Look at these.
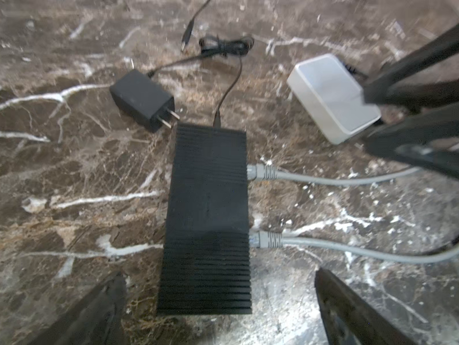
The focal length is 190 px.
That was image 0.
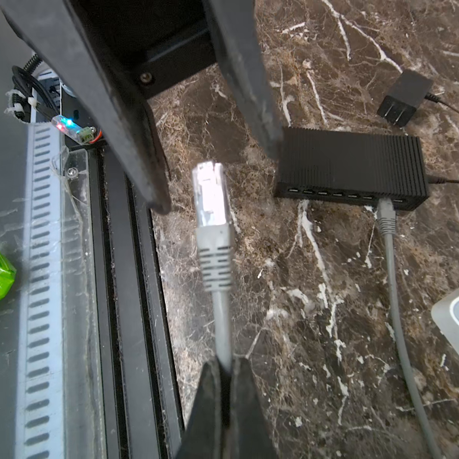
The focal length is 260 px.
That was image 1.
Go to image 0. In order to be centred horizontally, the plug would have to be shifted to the right.
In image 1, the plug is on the right.
